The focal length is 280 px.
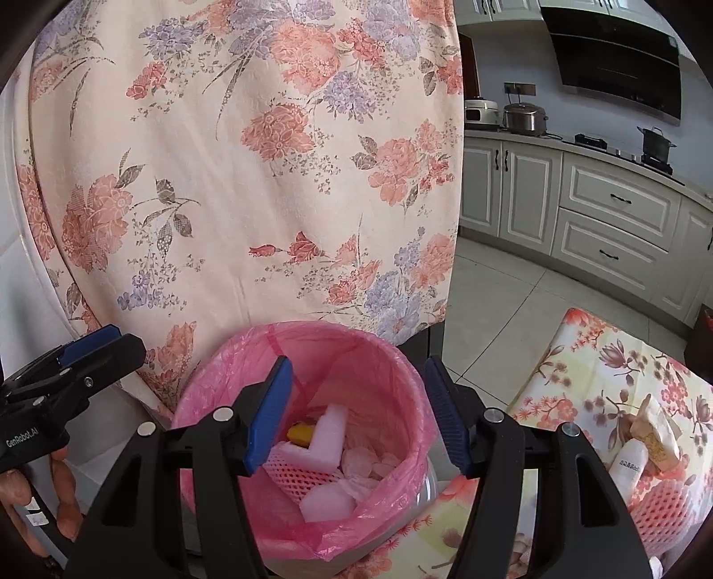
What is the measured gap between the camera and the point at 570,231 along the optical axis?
118.9 centimetres

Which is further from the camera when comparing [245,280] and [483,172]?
[483,172]

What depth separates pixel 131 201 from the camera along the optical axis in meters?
0.20

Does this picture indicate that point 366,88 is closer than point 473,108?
Yes

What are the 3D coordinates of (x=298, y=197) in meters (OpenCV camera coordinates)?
(-0.073, -0.120, 0.319)

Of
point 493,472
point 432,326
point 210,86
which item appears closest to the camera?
point 493,472

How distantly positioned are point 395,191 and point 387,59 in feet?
0.75

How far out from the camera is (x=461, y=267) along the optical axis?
1598 millimetres

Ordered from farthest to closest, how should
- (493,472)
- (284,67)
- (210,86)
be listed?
(284,67), (210,86), (493,472)

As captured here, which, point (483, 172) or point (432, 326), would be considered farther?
point (483, 172)

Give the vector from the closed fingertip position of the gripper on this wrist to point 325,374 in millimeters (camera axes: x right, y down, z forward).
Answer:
(-42, 63, 204)

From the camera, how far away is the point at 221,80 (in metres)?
0.21

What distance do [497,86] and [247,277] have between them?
226.7 centimetres

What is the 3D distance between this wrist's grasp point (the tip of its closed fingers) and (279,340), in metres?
0.20

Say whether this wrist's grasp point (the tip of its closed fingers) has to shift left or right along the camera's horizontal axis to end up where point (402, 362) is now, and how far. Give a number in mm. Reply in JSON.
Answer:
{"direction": "right", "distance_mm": 38}

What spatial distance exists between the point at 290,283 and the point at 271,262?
0.147ft

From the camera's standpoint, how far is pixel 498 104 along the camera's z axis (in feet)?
5.01

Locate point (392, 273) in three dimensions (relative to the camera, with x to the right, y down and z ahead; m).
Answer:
(0.063, -0.039, 0.495)

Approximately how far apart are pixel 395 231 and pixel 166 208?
357 millimetres

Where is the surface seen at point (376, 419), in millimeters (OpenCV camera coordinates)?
(24, 160, 326)

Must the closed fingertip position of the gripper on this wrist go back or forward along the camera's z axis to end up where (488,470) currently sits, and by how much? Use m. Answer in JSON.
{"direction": "back", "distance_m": 0.076}

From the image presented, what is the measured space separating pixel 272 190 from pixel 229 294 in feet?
0.47

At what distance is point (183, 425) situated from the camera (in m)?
0.20

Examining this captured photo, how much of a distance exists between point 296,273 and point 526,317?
1.22 m

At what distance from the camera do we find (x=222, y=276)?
31.2 cm

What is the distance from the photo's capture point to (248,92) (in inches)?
9.08

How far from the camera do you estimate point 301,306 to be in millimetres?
401
